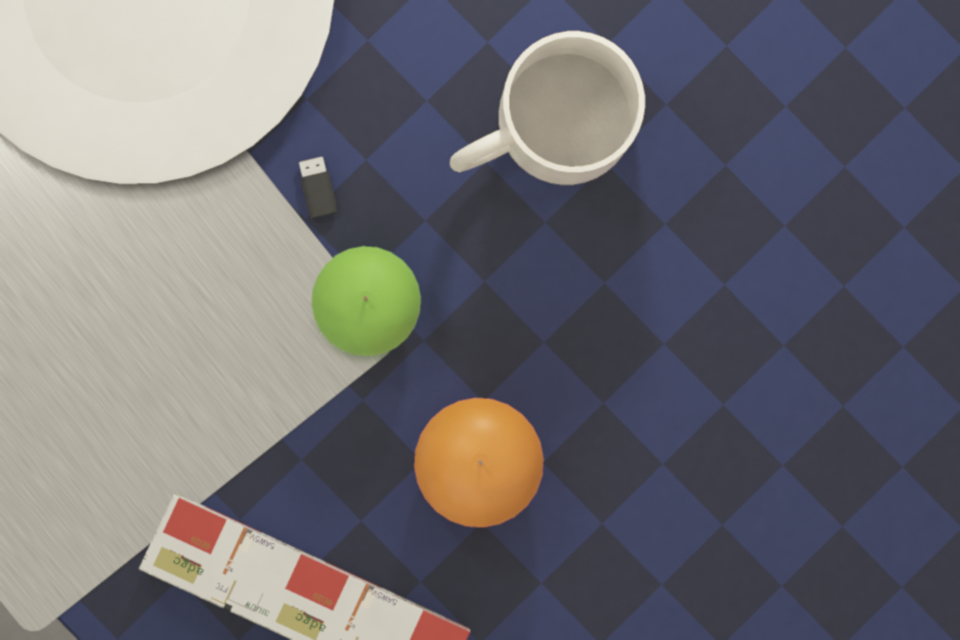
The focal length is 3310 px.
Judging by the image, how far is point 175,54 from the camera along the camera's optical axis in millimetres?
1941

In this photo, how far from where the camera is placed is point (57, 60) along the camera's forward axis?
1.939 m

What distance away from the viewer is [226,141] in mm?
1925

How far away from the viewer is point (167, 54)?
6.369 feet

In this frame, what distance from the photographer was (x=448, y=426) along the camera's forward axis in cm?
188.3

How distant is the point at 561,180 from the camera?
1.924 meters

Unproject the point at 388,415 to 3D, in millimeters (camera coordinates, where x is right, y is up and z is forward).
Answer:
(-54, -56, 1941)

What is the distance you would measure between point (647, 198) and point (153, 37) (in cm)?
30.5

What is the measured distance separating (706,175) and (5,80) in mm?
414

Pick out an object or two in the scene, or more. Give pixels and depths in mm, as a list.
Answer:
- box (280, 582): 1892 mm
- plug (317, 188): 1936 mm

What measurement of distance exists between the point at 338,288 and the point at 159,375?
128 millimetres

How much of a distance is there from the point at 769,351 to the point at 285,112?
0.316 metres

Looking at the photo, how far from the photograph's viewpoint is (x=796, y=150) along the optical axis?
6.410ft

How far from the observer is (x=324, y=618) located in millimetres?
1892

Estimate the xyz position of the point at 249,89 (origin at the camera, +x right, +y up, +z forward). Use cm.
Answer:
(-13.4, 13.4, 193.3)
